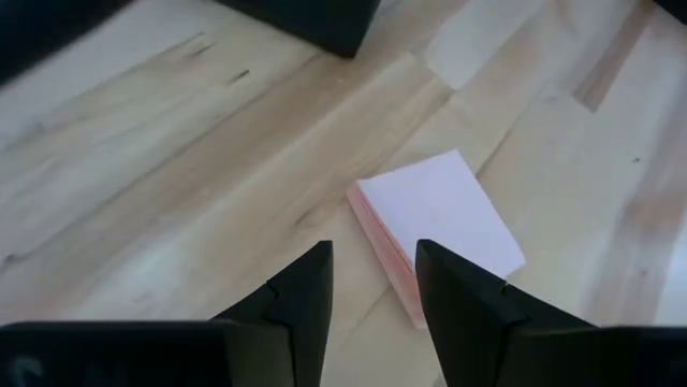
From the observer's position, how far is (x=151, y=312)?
0.142m

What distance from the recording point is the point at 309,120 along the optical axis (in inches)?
7.75

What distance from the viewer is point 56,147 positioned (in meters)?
0.157

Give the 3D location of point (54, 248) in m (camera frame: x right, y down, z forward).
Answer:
(-0.120, 0.021, 0.142)

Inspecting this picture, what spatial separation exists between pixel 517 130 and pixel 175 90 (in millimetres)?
215

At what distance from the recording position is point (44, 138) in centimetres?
15.8

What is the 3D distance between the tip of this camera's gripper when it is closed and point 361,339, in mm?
67

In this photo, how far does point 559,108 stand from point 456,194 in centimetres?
13.1

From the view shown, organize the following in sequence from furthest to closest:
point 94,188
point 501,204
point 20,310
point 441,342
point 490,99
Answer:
point 490,99 → point 501,204 → point 94,188 → point 20,310 → point 441,342

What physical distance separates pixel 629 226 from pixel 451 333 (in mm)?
222

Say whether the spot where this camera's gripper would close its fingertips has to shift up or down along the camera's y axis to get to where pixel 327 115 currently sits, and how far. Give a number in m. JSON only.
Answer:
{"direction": "up", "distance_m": 0.066}

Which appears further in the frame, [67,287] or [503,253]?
[503,253]

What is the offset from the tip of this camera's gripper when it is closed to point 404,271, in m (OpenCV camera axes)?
(0.018, 0.017, 0.058)

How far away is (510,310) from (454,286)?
0.049 ft

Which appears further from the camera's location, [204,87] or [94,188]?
[204,87]

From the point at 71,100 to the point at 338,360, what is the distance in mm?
177

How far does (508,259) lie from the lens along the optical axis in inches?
7.48

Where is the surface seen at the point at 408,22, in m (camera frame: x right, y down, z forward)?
(0.045, -0.127, 0.251)

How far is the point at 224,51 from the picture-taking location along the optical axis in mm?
201

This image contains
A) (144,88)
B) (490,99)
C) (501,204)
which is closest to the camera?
(144,88)

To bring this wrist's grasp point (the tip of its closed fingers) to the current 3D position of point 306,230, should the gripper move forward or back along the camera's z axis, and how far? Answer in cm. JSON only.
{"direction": "forward", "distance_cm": 6.3}

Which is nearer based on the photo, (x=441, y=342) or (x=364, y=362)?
(x=441, y=342)

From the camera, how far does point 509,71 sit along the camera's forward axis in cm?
25.9

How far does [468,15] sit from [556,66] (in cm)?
8.2

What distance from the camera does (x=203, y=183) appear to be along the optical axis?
16.8cm

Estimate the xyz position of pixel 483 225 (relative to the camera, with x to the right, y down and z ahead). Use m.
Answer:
(0.077, 0.016, 0.195)

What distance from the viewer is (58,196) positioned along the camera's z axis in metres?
0.150
